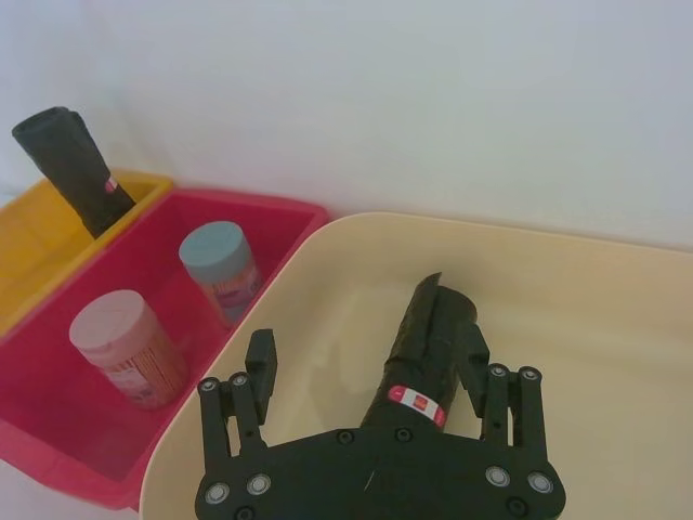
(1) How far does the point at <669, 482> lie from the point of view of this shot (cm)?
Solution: 22.2 cm
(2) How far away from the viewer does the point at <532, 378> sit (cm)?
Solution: 14.6 cm
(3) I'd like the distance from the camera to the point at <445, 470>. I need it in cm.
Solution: 10.4 cm
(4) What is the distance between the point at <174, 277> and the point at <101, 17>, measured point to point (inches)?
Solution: 8.9 in
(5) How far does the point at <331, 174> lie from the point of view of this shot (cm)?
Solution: 34.3 cm
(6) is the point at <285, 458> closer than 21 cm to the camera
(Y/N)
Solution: Y
